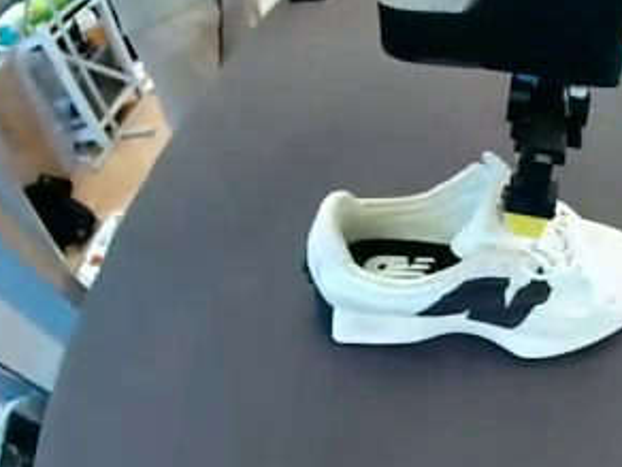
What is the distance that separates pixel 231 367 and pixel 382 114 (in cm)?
34.3

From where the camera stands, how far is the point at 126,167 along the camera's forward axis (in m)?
1.914

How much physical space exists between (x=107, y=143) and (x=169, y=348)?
6.269 feet

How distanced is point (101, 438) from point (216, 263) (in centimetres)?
20.4

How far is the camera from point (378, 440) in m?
0.309

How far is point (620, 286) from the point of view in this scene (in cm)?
27.8

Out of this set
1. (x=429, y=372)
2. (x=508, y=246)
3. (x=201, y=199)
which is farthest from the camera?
(x=201, y=199)

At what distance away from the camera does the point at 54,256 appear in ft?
2.554

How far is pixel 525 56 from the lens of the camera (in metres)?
0.168

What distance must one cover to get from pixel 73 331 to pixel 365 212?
34.4 centimetres

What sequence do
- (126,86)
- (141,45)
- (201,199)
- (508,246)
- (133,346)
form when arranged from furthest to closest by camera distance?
1. (126,86)
2. (141,45)
3. (201,199)
4. (133,346)
5. (508,246)

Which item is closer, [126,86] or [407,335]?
[407,335]

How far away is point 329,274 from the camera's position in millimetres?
311

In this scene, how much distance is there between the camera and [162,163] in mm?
571

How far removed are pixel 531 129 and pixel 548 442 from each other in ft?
0.789

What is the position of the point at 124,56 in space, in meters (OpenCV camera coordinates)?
(-0.982, -0.938, 2.044)

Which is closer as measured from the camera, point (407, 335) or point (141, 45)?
point (407, 335)

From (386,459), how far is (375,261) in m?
0.154

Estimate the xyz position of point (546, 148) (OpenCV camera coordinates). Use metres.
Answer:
(0.097, -0.041, 0.173)

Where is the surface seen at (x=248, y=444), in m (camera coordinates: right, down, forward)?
(-0.056, 0.163, 0.329)

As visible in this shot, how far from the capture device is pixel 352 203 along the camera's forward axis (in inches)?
12.63

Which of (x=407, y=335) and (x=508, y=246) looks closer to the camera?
(x=508, y=246)

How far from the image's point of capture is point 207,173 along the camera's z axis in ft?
1.752
